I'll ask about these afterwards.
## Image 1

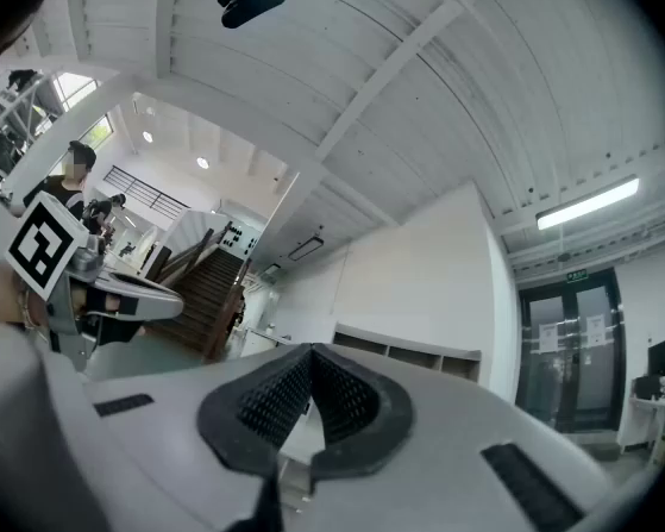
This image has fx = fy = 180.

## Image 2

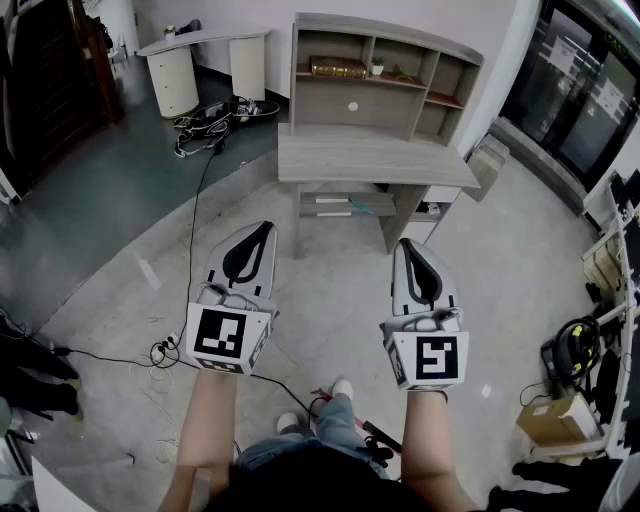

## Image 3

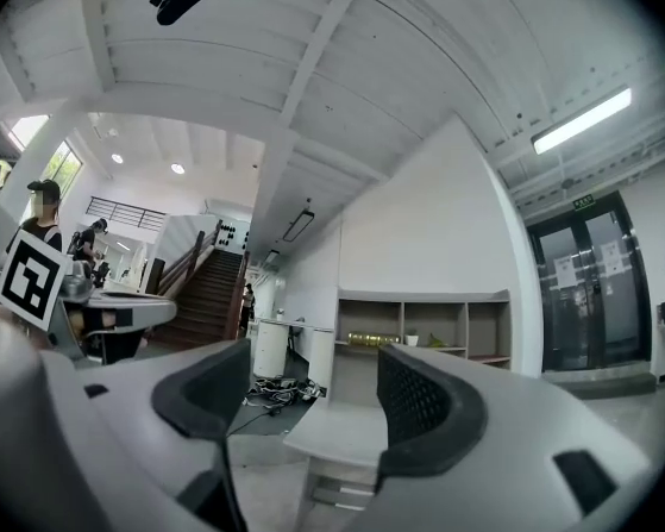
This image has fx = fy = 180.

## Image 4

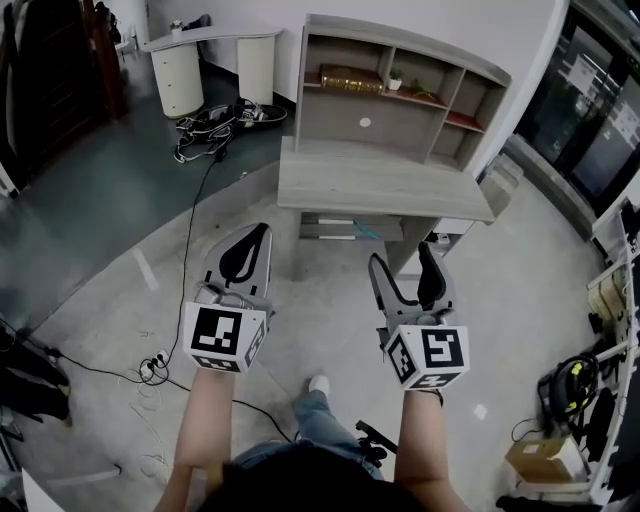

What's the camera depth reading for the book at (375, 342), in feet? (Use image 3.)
Roughly 2.4ft from the viewpoint.
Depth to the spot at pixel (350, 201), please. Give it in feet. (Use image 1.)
Its depth is about 7.1ft.
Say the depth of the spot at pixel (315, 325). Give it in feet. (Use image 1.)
It's about 8.7ft away.
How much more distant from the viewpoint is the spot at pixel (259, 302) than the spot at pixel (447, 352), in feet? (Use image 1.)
Approximately 16.8ft.
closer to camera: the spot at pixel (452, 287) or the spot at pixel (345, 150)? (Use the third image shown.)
The spot at pixel (452, 287) is in front.
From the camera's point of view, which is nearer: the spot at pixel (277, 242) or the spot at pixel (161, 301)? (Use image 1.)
The spot at pixel (161, 301), I think.
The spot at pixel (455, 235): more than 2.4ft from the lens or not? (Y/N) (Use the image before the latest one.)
Y.
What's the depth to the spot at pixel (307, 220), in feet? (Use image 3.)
Roughly 8.3ft.
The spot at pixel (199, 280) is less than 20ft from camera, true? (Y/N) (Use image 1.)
Y.
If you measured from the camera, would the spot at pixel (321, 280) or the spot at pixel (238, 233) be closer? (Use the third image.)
The spot at pixel (321, 280).
